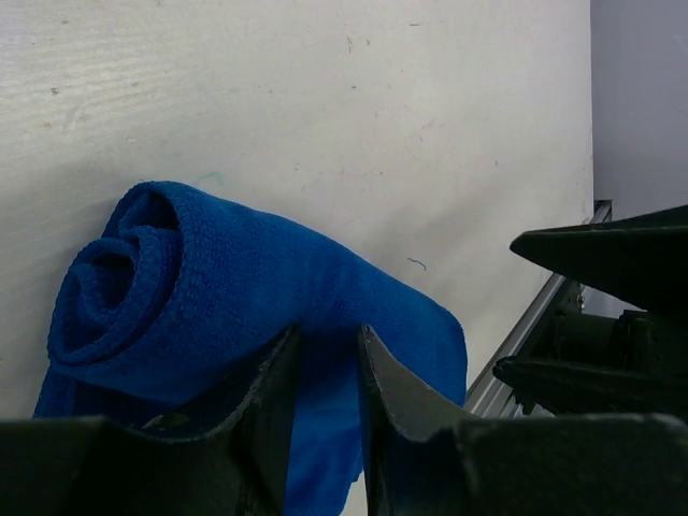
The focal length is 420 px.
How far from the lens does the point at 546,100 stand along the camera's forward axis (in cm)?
41.9

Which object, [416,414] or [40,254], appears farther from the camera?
[40,254]

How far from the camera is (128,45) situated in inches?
5.31

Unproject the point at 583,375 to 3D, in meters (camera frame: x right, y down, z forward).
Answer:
(0.081, 0.040, 0.144)

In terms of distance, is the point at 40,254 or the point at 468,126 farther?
the point at 468,126

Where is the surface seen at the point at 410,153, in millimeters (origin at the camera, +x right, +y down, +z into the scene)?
(36, -66, 254)

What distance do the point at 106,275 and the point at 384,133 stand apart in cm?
16.7

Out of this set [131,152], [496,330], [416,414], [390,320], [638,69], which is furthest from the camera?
[638,69]

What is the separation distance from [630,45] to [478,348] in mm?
474

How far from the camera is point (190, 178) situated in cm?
15.4

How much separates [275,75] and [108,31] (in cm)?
6.6

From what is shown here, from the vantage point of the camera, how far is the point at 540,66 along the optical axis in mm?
399

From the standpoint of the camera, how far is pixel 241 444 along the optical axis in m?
0.067

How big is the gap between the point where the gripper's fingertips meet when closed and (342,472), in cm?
8.3

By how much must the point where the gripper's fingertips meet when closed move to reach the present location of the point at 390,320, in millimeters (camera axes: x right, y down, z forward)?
(23, -2, 11)

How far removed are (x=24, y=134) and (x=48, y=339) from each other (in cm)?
5.8

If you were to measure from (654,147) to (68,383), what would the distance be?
70.5 cm

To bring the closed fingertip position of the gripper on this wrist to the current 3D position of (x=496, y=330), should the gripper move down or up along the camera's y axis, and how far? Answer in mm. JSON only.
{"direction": "down", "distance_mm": 37}

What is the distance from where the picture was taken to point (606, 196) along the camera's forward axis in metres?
0.643

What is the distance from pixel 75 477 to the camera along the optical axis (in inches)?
1.26

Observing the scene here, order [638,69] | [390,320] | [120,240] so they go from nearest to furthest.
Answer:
[120,240] < [390,320] < [638,69]

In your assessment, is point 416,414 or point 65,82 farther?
point 65,82

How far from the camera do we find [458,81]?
29.0 cm

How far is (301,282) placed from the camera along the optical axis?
0.430 feet

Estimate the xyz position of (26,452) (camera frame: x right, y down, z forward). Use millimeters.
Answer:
(-25, 15, 32)

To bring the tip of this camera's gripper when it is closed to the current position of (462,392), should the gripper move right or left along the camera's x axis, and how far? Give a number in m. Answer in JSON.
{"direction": "right", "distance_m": 0.061}

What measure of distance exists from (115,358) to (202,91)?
0.337ft
